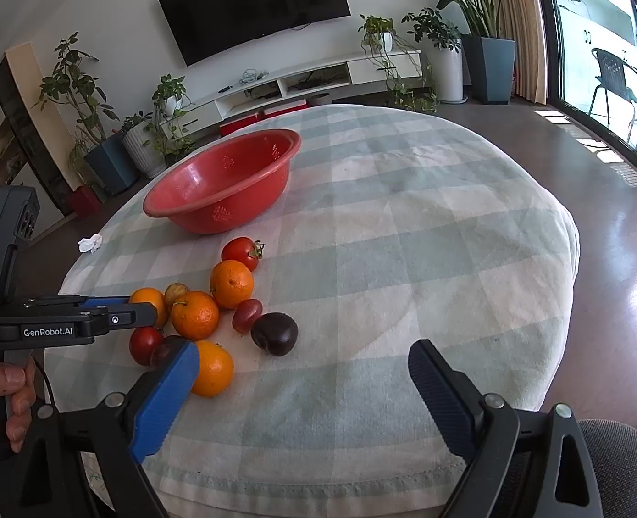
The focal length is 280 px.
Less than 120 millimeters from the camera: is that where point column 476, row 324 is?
no
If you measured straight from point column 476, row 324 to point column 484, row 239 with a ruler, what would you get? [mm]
79 millimeters
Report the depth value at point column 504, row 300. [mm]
160 millimeters
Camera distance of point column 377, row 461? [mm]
114 millimeters
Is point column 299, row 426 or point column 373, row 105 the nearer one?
point column 299, row 426
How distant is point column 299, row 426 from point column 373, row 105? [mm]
2112 millimeters
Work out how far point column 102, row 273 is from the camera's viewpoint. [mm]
310 millimeters
